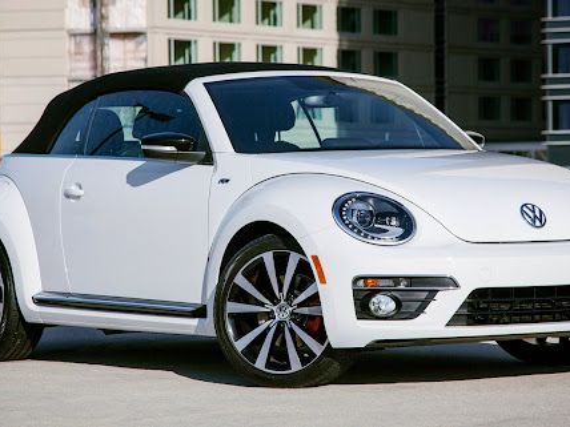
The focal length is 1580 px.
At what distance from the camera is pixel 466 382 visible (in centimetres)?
728

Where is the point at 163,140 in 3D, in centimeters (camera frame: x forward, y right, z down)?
(762, -59, -35)

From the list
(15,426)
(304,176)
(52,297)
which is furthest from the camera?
(52,297)

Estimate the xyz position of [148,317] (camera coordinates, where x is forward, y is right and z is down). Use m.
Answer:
(7.79, -0.67, 0.51)

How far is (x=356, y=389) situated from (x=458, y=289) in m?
0.70

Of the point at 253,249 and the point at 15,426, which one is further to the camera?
the point at 253,249

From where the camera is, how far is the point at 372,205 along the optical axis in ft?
22.4

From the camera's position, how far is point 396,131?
26.8 ft

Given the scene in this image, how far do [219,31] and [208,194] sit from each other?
2692 inches

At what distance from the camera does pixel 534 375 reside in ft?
25.1

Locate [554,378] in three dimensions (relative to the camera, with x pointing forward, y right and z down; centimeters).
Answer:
(750, 128, 79)

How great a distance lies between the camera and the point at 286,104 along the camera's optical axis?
25.8 feet

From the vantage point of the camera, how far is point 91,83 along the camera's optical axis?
8.92 metres

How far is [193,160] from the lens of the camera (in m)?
7.68

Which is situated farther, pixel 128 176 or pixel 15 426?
pixel 128 176

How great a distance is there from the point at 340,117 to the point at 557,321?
147 centimetres

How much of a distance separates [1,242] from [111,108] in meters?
0.98

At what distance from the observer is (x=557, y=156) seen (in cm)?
6454

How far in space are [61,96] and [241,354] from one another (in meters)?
2.60

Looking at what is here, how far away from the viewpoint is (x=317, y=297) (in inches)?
273

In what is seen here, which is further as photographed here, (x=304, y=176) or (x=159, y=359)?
(x=159, y=359)

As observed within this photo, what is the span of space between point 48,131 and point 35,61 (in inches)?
2634

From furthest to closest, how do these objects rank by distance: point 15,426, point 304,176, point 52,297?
point 52,297 > point 304,176 > point 15,426
